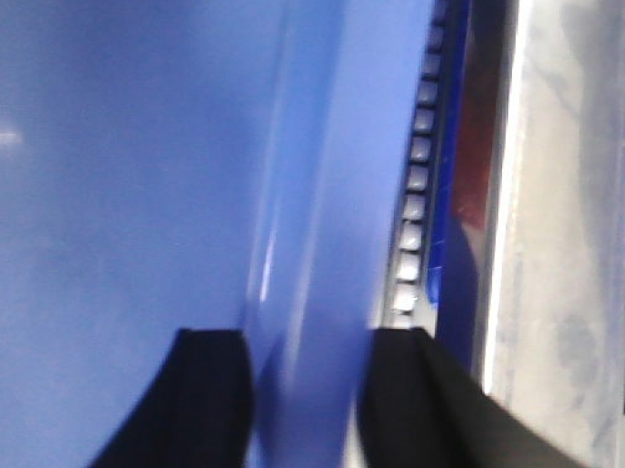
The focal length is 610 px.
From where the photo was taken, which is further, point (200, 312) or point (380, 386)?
point (200, 312)

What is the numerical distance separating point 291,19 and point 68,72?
0.262 feet

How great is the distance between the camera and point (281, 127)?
0.686 feet

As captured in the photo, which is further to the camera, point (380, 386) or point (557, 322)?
point (557, 322)

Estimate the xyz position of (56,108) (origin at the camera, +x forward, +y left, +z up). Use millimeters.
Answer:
(208, 88, 43)

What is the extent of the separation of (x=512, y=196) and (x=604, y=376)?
0.208ft

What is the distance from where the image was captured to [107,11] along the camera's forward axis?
8.38 inches

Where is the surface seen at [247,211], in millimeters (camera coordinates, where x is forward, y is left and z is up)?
(211, 22, 8)

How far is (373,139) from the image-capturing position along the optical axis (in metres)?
0.104

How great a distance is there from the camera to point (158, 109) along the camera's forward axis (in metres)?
0.213

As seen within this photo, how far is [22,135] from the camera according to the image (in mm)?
206

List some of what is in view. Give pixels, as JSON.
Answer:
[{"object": "roller track", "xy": [419, 175]}]

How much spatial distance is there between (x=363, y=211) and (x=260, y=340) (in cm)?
3.0

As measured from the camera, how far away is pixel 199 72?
8.50 inches

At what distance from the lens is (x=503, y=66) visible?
204 millimetres

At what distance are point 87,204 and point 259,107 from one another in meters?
0.068

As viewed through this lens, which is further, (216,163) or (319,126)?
(216,163)

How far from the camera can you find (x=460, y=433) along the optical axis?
80 mm
